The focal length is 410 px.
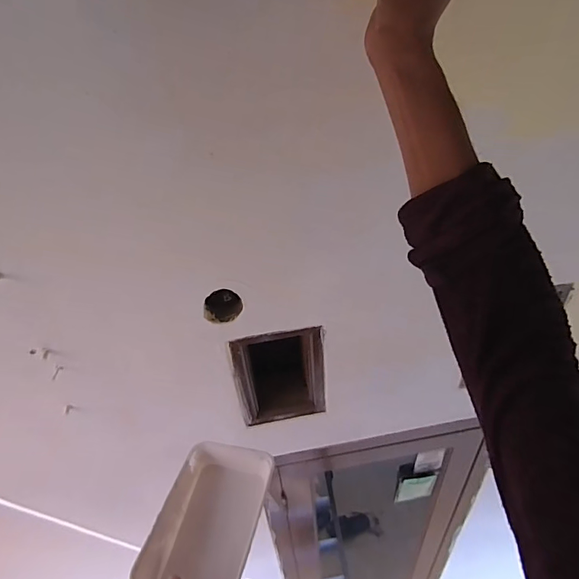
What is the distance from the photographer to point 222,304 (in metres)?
0.630

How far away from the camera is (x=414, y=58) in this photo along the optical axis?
0.979 ft

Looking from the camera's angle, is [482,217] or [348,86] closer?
[482,217]

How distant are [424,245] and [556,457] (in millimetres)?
158

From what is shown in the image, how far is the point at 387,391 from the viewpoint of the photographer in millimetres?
820

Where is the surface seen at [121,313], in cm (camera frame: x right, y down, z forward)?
(-24.6, 3.2, 59.1)

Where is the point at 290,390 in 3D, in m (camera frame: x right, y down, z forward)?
(0.000, 0.200, 0.846)

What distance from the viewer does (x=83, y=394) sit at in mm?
683

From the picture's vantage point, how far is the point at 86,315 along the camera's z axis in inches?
22.93

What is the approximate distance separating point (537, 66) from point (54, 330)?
71.0 centimetres

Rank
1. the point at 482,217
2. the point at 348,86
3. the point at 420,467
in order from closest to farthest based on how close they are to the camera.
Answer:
the point at 482,217
the point at 348,86
the point at 420,467

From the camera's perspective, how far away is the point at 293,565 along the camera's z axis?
4.635ft

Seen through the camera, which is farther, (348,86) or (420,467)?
(420,467)

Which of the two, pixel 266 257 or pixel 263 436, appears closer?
pixel 266 257

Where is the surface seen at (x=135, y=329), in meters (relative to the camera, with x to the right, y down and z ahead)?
(-0.233, 0.057, 0.611)

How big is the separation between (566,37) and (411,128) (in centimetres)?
26.7

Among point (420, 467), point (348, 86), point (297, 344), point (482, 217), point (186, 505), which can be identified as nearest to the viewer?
point (482, 217)

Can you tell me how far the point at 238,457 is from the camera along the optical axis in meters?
0.552

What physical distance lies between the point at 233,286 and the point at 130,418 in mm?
329

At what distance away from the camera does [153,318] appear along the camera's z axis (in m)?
0.601

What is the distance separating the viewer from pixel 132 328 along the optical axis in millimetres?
609

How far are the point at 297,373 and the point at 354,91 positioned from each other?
1.810ft

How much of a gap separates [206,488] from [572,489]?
42.5cm
